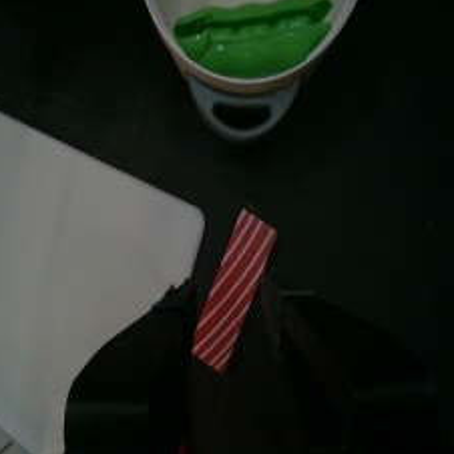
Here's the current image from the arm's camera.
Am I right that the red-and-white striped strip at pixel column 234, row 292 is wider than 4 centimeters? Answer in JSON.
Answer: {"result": false}
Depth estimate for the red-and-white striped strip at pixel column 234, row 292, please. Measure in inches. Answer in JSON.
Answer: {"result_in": 7.9}
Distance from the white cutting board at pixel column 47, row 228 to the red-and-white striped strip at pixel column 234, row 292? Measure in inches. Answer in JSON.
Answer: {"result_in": 5.2}
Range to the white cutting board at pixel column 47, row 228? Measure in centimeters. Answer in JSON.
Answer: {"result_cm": 21.7}
